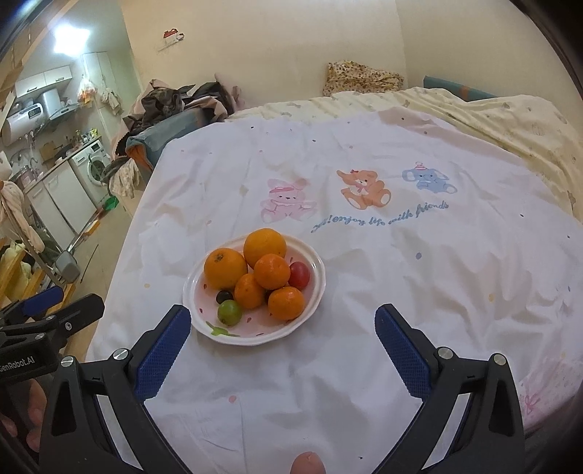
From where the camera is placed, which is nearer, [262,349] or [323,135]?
[262,349]

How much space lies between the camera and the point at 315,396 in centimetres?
18.1

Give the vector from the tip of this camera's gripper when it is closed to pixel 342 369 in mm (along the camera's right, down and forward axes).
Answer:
(59, 92, 66)

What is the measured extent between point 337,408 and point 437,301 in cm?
17.5

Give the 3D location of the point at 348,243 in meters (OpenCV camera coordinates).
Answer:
(0.095, 0.002, 0.319)

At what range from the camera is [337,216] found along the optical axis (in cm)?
36.2

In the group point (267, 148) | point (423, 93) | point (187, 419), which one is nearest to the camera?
point (187, 419)

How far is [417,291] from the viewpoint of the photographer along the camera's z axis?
24.7 centimetres

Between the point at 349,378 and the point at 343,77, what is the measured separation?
1707 millimetres

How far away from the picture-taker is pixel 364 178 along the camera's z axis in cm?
44.7

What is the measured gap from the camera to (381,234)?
0.336 meters

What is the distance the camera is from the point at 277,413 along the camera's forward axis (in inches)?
6.94

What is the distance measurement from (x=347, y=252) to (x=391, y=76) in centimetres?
171.4

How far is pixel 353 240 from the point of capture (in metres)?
0.321

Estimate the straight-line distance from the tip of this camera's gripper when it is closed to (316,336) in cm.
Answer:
13.4

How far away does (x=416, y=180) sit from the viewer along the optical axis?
0.404 m

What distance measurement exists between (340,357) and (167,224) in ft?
1.356

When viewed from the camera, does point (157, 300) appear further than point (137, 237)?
No

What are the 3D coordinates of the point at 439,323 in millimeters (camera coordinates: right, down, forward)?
(186, 97, 207)

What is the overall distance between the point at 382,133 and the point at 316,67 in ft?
3.585

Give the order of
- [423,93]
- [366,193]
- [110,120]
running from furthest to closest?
[110,120] > [423,93] > [366,193]

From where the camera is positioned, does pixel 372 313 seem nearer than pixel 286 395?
No

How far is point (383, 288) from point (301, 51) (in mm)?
1662

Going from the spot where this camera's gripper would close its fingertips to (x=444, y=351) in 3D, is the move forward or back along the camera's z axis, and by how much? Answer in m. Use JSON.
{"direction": "back", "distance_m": 0.069}

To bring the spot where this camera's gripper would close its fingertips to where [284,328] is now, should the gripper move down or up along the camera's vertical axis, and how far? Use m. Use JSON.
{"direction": "down", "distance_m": 0.059}

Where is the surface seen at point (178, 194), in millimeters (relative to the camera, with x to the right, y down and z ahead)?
(-254, -118, 496)

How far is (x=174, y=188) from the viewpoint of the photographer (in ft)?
1.655
